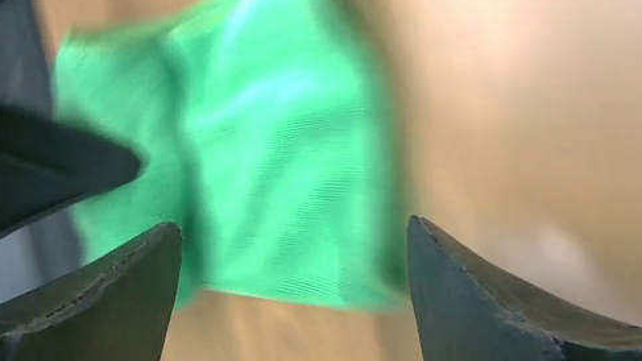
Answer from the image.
1. How long is a straight line from the fingertips to the green towel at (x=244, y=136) (inches)?
The gap is 3.9 inches.
